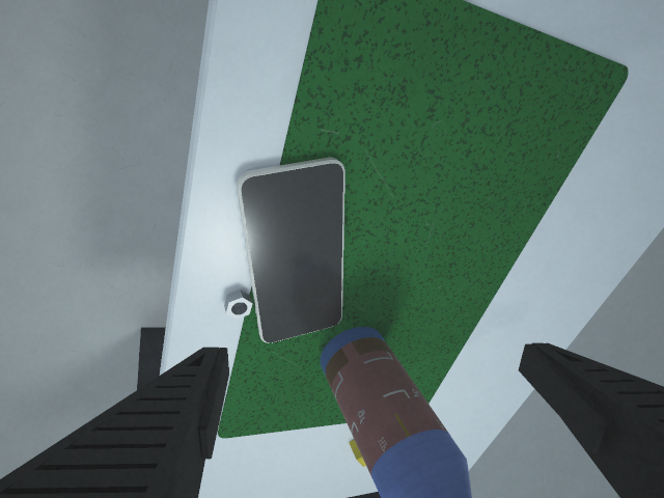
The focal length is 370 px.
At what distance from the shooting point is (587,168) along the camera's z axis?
14.59 inches

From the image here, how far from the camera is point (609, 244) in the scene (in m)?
0.452

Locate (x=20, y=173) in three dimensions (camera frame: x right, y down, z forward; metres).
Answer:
(-0.634, -0.152, 0.677)

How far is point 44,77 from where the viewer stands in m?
0.620

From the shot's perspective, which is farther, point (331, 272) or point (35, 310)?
point (35, 310)

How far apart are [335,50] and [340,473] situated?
0.518 meters

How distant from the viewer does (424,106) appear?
26.9cm

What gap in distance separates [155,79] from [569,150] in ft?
2.300

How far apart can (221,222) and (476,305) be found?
0.294m

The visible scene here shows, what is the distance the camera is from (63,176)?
71.2cm

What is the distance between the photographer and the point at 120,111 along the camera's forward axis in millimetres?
697

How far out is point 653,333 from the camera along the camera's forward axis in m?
2.244

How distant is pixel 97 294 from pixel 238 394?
2.379 ft

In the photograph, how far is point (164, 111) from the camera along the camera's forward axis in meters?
0.729

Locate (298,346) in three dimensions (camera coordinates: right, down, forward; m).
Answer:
(-0.034, 0.092, 0.347)

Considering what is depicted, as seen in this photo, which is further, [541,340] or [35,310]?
[35,310]
